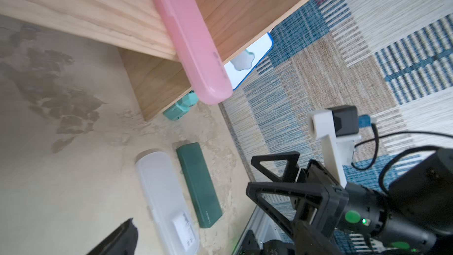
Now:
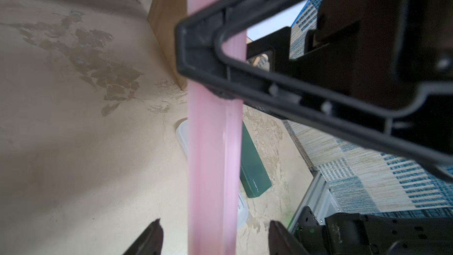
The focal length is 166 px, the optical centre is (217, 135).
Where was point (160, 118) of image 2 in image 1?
[119, 152]
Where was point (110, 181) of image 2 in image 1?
[56, 227]
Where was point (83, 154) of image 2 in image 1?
[24, 199]
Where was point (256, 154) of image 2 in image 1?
[211, 184]
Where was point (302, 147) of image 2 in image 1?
[252, 173]
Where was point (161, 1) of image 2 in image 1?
hidden
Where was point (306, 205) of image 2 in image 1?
[250, 228]
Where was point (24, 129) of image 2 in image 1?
out of view
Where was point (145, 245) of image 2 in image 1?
on the gripper
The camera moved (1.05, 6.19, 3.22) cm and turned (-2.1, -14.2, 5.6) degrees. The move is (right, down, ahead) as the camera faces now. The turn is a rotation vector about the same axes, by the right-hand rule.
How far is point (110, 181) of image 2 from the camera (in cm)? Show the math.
In image 1: (56, 227)
Lens distortion: small, but non-square pixels can throw off triangulation
Estimated depth ≈ 23.0 cm
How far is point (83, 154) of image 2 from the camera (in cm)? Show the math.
In image 1: (24, 199)
Lens distortion: small
Corrected for the turn = (24, 199) rotated by (2.1, 14.2, -5.6) degrees = (107, 193)
Disparity in y = 193 − 154 = 39 px
Pixels from centre = 193 − 135 = 58 px
Depth = (focal length × move down − pixels from centre × move ahead) / disparity = (166 × 6.19 − 58 × 3.22) / 39 = (1027.54 − 186.76) / 39 = 840.78 / 39 = 21.6 cm
